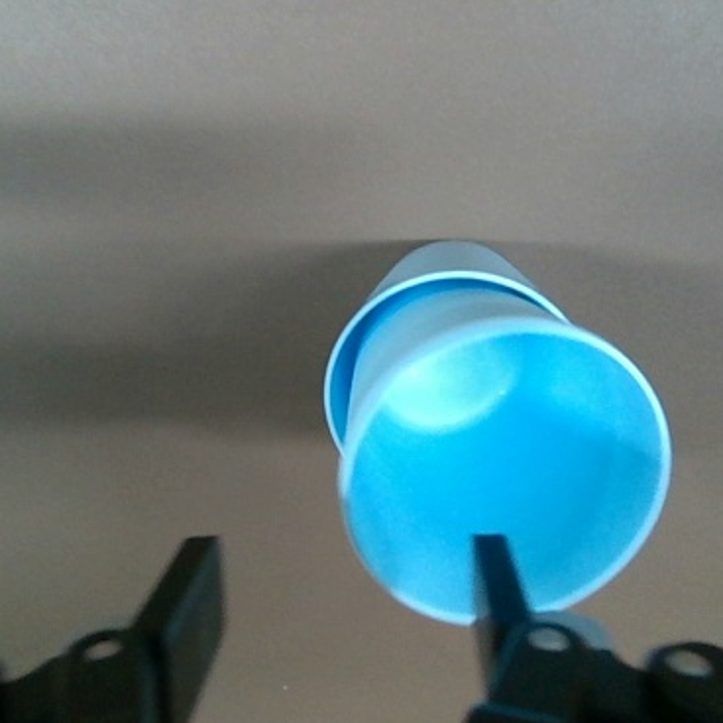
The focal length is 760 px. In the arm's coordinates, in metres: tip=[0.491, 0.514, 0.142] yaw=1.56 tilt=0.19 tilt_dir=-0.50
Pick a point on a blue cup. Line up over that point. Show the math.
Blue cup: at (482, 415)
Where the gripper would land: (358, 521)
Error right in the image ≈ 0.032 m
Error up in the image ≈ -0.018 m (as if seen from straight overhead; perspective puts the point's pixel above the landing spot)
Image right, in the arm's axes = (cos(yaw), sin(yaw)) = (cos(1.56), sin(1.56)) = (0.011, 1.000)
Image up, in the arm's axes = (-sin(yaw), cos(yaw)) = (-1.000, 0.011)
Move = error right × image right + error up × image up = 0.032 × (0.011, 1.000) + (-0.018) × (-1.000, 0.011) = (0.018, 0.032) m
Target = tip + move = (0.491, 0.514) + (0.018, 0.032) = (0.509, 0.546) m
Distance to move = √(0.018² + 0.032²) = 0.037 m
Already lined up (within 0.02 m)? 0.037 ≥ 0.02, so no
